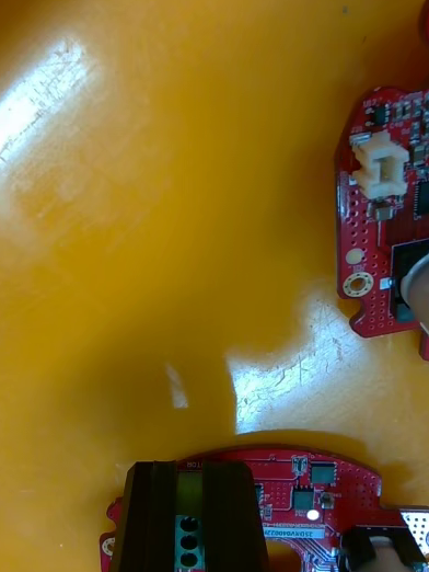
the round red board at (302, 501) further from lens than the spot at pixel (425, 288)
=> Yes
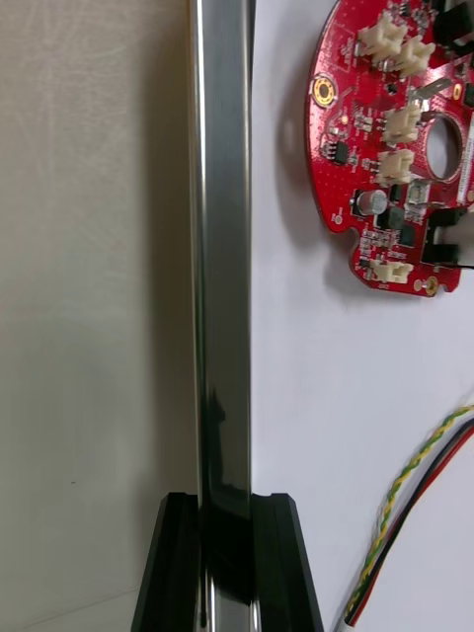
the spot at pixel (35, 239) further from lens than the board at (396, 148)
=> No
